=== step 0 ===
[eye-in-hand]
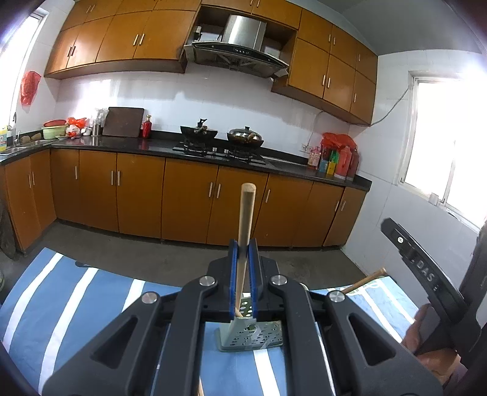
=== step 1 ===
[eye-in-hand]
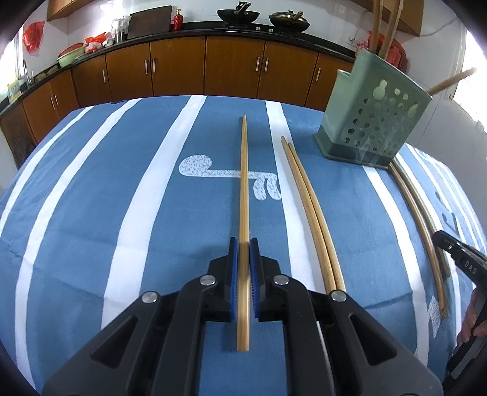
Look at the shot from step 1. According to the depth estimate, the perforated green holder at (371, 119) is 16.4 centimetres from the camera.
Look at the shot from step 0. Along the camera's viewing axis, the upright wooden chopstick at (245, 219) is 10.4 centimetres out.
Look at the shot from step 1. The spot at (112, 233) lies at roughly 12.1 centimetres from the camera.
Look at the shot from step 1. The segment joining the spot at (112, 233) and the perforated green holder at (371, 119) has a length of 28.2 centimetres.
